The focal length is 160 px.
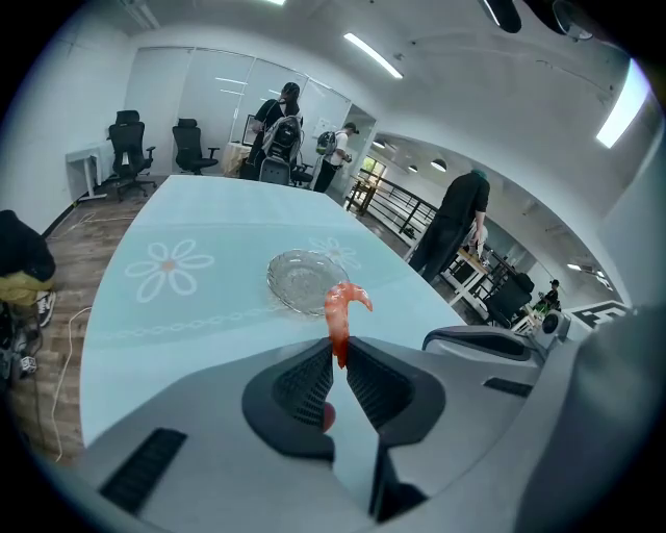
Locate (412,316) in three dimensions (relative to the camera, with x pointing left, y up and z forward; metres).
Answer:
(-0.184, -0.123, 0.336)

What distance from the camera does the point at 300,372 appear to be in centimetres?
6.9

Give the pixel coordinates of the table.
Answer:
(471, 281)

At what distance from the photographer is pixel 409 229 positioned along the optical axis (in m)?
3.321

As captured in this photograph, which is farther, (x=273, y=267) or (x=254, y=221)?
(x=254, y=221)

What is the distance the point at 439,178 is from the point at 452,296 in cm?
311.0

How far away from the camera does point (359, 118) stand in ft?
10.343

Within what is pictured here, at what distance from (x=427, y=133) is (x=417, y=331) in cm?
391.8

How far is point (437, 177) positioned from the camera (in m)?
3.437

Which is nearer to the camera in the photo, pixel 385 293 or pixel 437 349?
pixel 437 349

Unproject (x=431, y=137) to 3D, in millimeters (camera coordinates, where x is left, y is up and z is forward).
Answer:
(-1969, 2554, 2365)

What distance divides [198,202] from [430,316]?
71.7 centimetres

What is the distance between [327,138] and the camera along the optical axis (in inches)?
90.59

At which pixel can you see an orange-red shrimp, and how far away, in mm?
(340, 312), 113 mm

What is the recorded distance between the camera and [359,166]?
3.780m

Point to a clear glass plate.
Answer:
(305, 279)

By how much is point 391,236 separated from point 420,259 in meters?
1.623

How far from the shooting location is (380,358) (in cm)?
7.3

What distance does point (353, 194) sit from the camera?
141.95 inches
